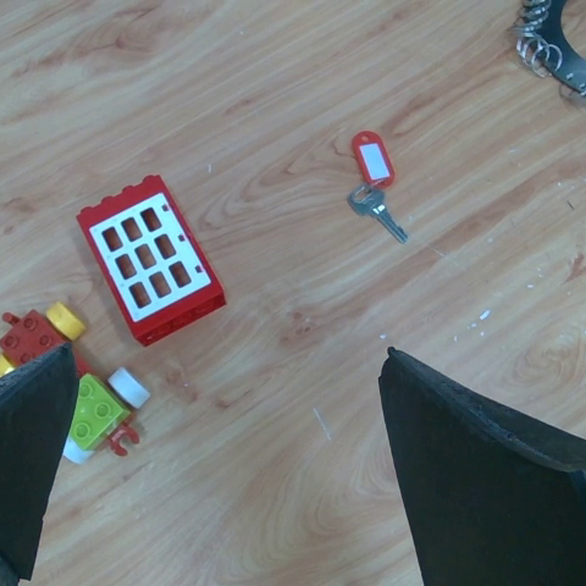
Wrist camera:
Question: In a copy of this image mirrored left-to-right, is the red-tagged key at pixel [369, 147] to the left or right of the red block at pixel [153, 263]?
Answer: Left

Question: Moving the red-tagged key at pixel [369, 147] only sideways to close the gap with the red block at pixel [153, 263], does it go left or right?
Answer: Left

